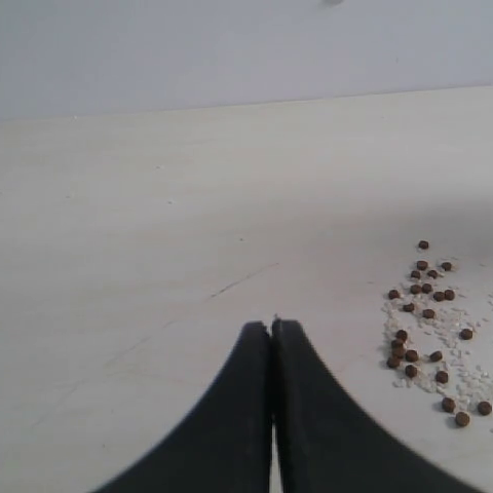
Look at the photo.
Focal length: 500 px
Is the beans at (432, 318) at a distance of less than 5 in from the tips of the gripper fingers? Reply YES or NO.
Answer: NO
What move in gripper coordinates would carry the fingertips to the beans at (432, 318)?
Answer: right by 4.5 in, down by 4.5 in, forward by 8.1 in
